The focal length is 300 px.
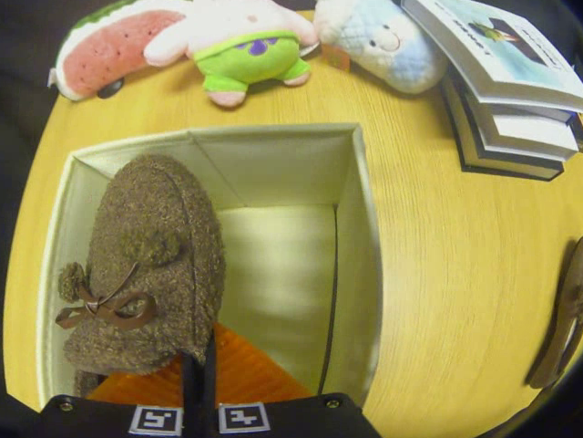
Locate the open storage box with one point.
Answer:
(363, 233)

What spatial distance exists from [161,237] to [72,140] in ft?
1.437

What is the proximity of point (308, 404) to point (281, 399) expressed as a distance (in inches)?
0.54

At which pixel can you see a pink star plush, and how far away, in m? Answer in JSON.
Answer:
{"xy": [240, 36], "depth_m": 0.262}

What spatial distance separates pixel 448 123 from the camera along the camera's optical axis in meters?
0.324

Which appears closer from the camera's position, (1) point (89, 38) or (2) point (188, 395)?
(2) point (188, 395)

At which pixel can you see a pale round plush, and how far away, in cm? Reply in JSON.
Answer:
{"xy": [381, 36], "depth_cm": 26.7}

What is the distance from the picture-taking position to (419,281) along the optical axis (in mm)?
287

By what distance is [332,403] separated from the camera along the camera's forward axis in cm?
7.3

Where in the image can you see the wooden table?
(458, 278)

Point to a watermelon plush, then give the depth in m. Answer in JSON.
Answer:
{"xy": [117, 46], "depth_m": 0.299}

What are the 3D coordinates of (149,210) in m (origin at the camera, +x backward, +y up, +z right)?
(-0.128, 0.004, -0.065)

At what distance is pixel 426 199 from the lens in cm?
30.8

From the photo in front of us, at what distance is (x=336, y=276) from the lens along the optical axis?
0.921 ft

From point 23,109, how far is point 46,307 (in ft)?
3.054

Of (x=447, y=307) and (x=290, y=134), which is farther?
(x=447, y=307)

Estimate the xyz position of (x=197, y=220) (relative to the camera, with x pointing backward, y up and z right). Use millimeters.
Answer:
(-128, -1, -42)

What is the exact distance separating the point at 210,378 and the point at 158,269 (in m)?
0.056

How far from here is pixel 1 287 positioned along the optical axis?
21.08 inches

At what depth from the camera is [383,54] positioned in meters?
0.280

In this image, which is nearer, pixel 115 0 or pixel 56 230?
pixel 56 230

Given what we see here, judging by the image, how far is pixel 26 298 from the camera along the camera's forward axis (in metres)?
0.320
